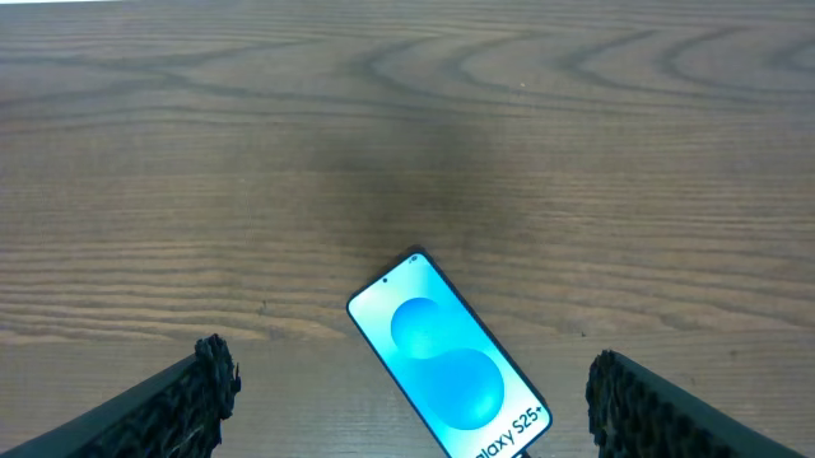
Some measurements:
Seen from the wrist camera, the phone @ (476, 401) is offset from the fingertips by 2 in right.
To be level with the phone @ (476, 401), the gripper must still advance 5 in.
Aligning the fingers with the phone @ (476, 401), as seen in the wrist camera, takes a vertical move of 6 in down.
